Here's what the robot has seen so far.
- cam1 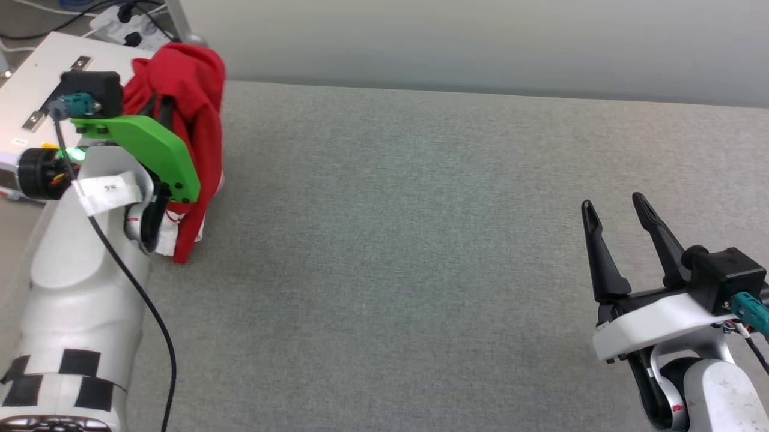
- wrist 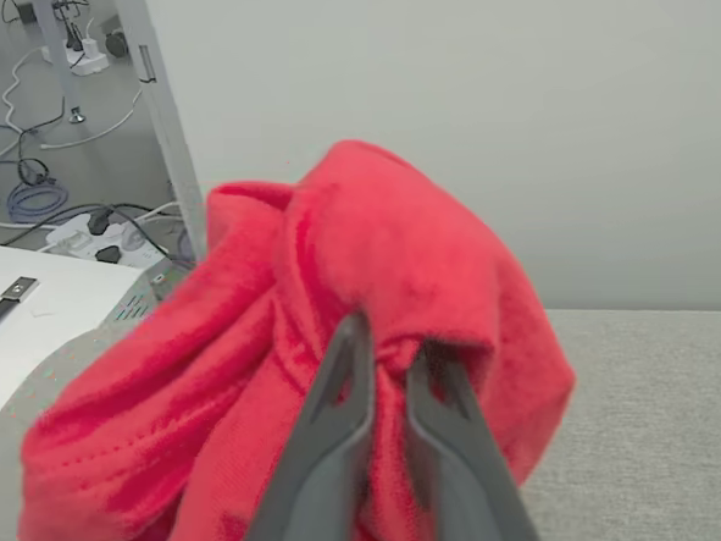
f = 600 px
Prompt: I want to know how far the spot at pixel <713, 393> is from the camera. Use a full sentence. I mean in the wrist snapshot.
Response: As far as I can tell, the spot at pixel <713, 393> is 33.1 centimeters from the camera.

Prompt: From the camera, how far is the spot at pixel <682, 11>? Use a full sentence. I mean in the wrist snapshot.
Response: Measured from the camera, the spot at pixel <682, 11> is 44.2 centimeters away.

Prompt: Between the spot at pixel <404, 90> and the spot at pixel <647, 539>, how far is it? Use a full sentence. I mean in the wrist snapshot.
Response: The vector from the spot at pixel <647, 539> to the spot at pixel <404, 90> has a length of 38.6 centimeters.

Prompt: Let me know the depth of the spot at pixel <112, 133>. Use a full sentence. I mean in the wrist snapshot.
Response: Looking through the camera, the spot at pixel <112, 133> is about 140.9 centimeters away.

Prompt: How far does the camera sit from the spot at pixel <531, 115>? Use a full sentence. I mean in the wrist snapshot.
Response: The spot at pixel <531, 115> is at a depth of 51.4 centimeters.

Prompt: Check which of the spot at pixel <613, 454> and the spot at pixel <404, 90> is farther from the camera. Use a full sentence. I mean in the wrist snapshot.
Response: In terms of distance to the camera, between the spot at pixel <613, 454> and the spot at pixel <404, 90> the larger belongs to the spot at pixel <404, 90>.

